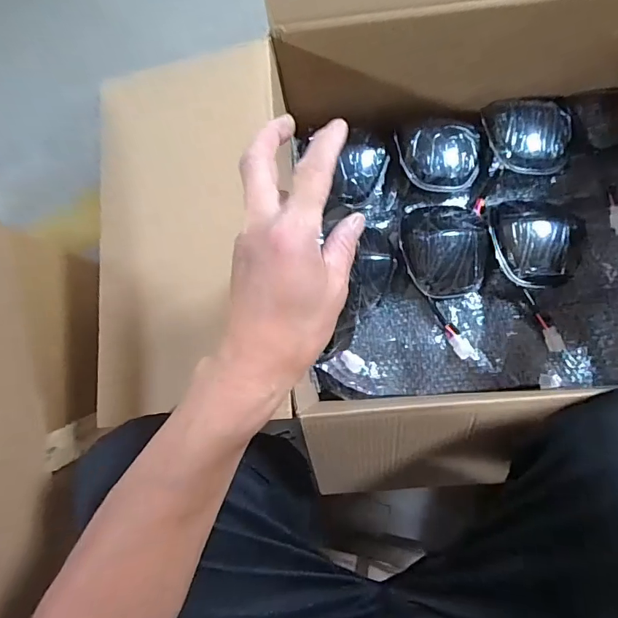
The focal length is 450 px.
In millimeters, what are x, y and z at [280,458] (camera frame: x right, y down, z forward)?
(-42, 218, 652)

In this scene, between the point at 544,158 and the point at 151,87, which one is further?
the point at 544,158

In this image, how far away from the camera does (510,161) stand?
604 mm

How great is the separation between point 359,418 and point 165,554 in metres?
0.232

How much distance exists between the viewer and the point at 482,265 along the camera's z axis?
60.6cm

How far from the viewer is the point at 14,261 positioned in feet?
2.006

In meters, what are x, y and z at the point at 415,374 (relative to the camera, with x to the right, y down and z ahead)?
(0.145, 0.089, 0.606)

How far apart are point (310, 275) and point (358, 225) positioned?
7.1 centimetres

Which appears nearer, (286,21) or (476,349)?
(286,21)

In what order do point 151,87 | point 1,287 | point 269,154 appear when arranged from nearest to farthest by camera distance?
point 269,154 < point 151,87 < point 1,287

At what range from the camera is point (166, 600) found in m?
0.282

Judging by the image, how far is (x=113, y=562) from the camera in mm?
270

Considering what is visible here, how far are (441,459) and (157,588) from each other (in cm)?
35.4

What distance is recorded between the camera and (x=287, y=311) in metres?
0.252

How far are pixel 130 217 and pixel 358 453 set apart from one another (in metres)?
0.367

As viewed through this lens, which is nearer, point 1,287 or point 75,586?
point 75,586

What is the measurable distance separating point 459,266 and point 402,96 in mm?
248

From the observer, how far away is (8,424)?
0.552 metres

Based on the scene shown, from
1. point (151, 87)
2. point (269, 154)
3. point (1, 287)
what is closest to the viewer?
point (269, 154)

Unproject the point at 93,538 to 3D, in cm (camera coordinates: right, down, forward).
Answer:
(-13.7, 14.6, 28.5)

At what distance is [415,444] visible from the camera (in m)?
0.485

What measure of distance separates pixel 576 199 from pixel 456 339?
26.9 centimetres

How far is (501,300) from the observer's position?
61.9 centimetres
